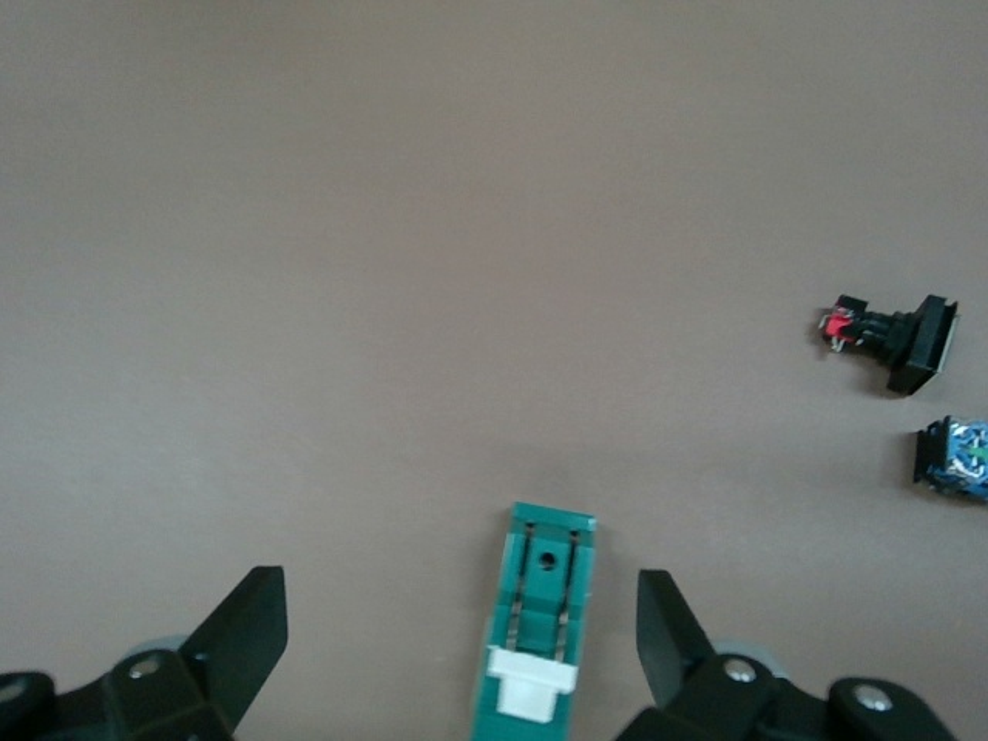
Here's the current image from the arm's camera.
What is the full left/right, up/down, forward/back move of the jaws toward the switch at (923, 343) in cm? A rough figure will do. Number only. Count right and up and forward as positive. Answer: [25, 7, 18]
